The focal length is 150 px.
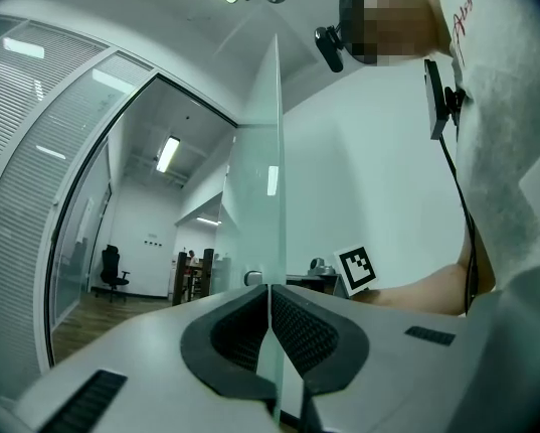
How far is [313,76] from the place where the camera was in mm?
1554

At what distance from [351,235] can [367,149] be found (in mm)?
482

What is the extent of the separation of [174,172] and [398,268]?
172.43 inches

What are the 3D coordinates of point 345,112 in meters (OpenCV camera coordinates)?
(0.531, -0.725, 0.869)

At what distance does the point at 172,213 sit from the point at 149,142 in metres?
1.895

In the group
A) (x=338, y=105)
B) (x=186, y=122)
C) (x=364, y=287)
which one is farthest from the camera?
(x=186, y=122)

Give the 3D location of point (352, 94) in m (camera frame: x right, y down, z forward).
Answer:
(0.618, -0.904, 0.857)

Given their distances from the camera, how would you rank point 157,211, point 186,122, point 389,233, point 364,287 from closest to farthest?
point 364,287
point 389,233
point 186,122
point 157,211

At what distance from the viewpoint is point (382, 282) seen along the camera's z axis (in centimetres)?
52.8

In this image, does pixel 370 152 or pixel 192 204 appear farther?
pixel 192 204

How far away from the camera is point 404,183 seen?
541 millimetres

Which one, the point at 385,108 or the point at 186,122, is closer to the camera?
the point at 385,108

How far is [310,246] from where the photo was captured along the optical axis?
31.85 inches

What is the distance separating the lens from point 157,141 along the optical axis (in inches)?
103.53

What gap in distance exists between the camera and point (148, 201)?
10.613 ft

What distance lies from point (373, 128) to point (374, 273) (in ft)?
2.949

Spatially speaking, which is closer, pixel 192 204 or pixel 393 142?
pixel 393 142

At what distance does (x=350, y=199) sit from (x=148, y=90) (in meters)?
3.283

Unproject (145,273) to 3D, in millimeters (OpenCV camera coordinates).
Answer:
(-2966, 1386, 2906)

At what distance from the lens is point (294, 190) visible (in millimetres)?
990

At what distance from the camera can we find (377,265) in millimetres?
562

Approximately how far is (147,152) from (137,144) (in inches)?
12.23

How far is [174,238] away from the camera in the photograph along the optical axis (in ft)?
11.846
